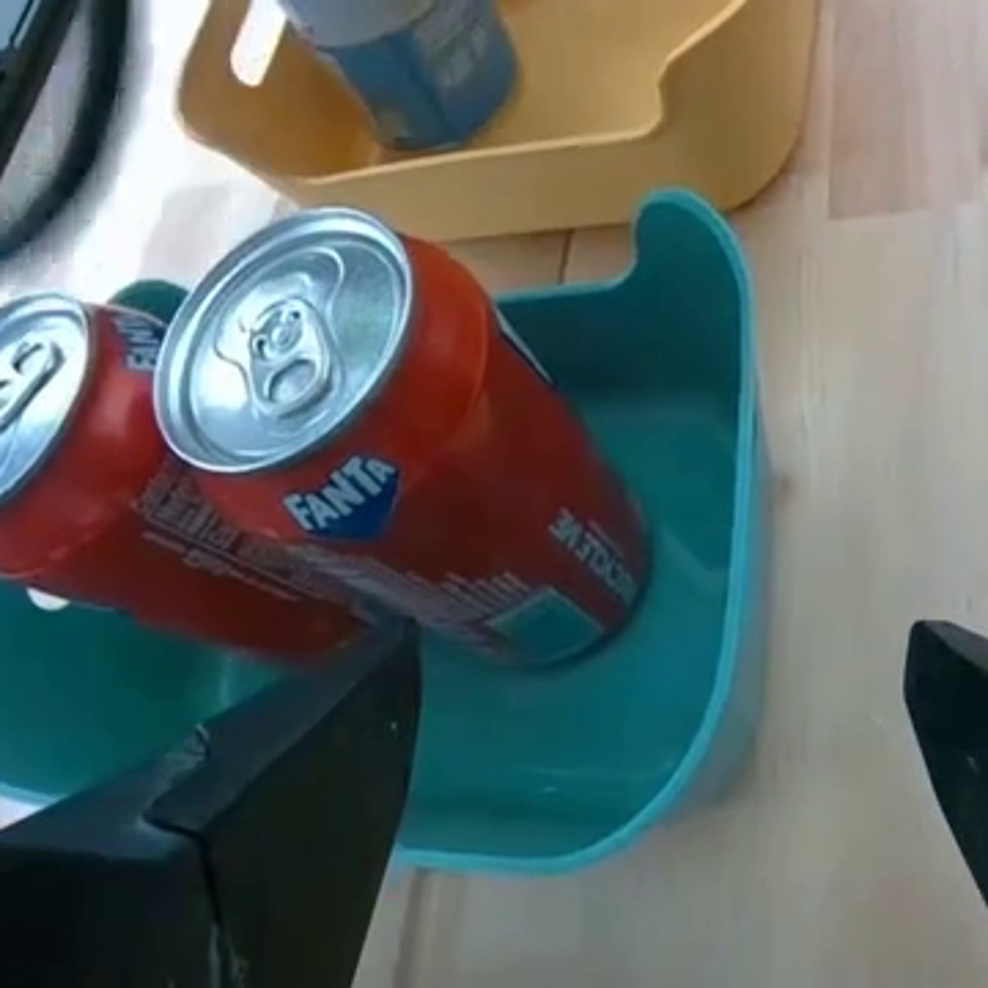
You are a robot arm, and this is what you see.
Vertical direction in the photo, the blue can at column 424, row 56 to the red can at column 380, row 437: down.
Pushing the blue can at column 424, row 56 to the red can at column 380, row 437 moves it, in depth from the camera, closer
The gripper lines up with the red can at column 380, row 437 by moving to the left.
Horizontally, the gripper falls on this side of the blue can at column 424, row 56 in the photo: right
